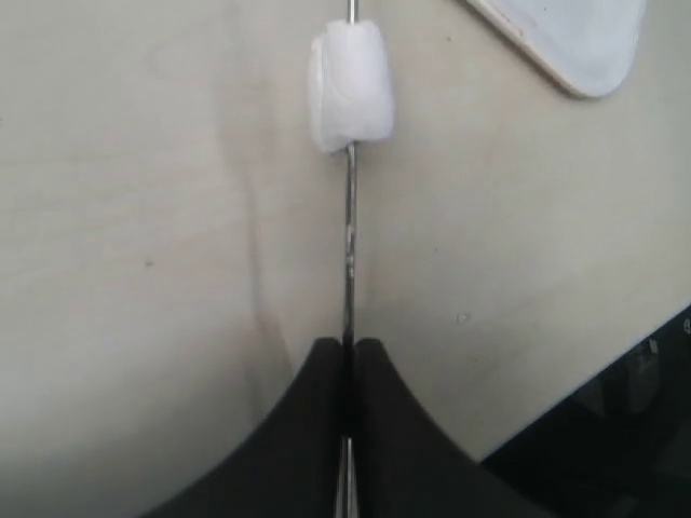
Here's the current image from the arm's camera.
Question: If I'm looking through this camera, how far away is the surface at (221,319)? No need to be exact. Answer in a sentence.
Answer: In camera coordinates, the surface at (221,319) has a depth of 13 centimeters.

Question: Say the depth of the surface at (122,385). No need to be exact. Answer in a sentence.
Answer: The range from the camera to the surface at (122,385) is 12 centimeters.

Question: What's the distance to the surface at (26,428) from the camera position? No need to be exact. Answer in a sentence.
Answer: The range from the camera to the surface at (26,428) is 11 centimeters.

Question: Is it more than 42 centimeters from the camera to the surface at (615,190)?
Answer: no

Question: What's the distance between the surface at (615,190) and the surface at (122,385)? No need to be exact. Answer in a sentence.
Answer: Measured in 3D, the distance from the surface at (615,190) to the surface at (122,385) is 20 centimeters.

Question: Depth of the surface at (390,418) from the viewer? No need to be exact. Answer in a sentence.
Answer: From the lens, the surface at (390,418) is about 8 centimeters away.

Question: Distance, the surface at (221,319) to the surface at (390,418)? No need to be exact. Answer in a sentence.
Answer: As the crow flies, the surface at (221,319) to the surface at (390,418) is 6 centimeters.

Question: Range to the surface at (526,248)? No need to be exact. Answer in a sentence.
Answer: The surface at (526,248) has a depth from the camera of 19 centimeters.

